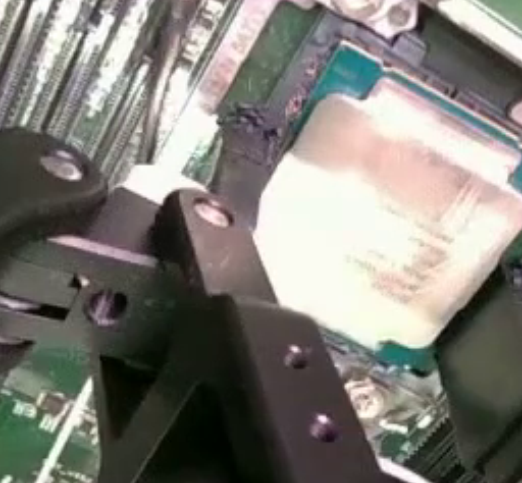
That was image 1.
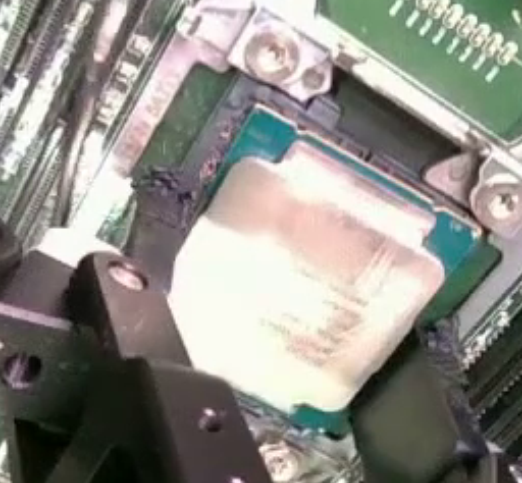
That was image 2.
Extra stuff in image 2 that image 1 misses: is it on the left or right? Right.
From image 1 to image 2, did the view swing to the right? Yes.
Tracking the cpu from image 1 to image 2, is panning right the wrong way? Yes.
